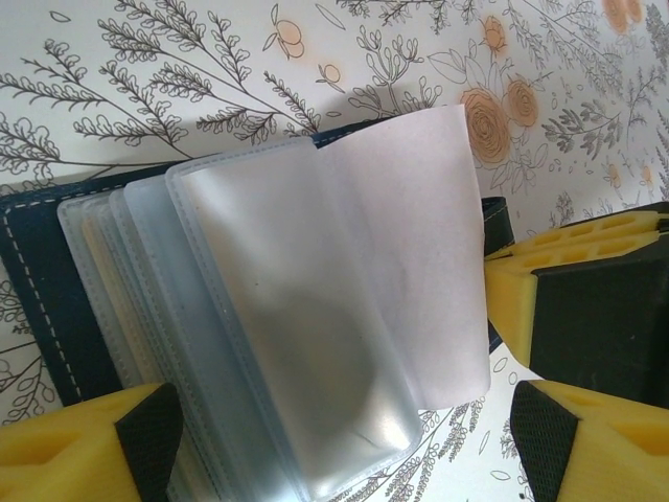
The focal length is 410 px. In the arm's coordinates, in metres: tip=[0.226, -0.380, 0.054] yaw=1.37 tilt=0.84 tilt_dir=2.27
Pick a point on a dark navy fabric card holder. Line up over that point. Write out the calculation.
Dark navy fabric card holder: pixel (42, 282)
Where the gripper would land: (320, 394)
Offset right in the image ≈ -0.061 m
Offset up in the image ≈ 0.027 m
Image right, in the arm's axes = (cos(yaw), sin(yaw)) = (cos(1.37), sin(1.37)) = (0.199, 0.980)
Image up, in the arm's axes = (-sin(yaw), cos(yaw)) = (-0.980, 0.199)
Move = offset right × image right + offset up × image up = -0.061 × (0.199, 0.980) + 0.027 × (-0.980, 0.199) = (-0.039, -0.054) m
New position = tip + move = (0.226, -0.380) + (-0.039, -0.054) = (0.187, -0.434) m
Length of the move = √((-0.039)² + (-0.054)²) = 0.067 m
Lined up to begin with (within 0.02 m)? 0.067 ≥ 0.02, so no
